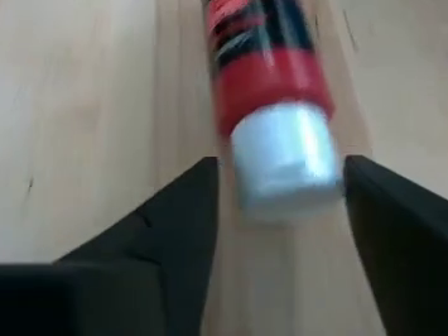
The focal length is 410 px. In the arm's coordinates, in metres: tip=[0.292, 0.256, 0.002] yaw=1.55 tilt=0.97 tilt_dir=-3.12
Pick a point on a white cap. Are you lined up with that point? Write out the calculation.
White cap: at (284, 147)
Going straight down, the gripper lands at: (292, 178)
Gap right in the picture ≈ -0.002 m
Gap up in the picture ≈ 0.000 m
Picture right, in the arm's axes = (cos(yaw), sin(yaw)) = (cos(1.55), sin(1.55)) = (0.021, 1.000)
Picture up, in the arm's axes = (-sin(yaw), cos(yaw)) = (-1.000, 0.021)
Move = gap right × picture right + gap up × picture up = -0.002 × (0.021, 1.000) + 0.000 × (-1.000, 0.021) = (0.000, -0.002) m
Target = tip + move = (0.292, 0.256) + (0.000, -0.002) = (0.292, 0.254) m
Length of the move = √(0.000² + (-0.002)²) = 0.002 m
Lined up (within 0.02 m)? 0.002 < 0.02, so yes
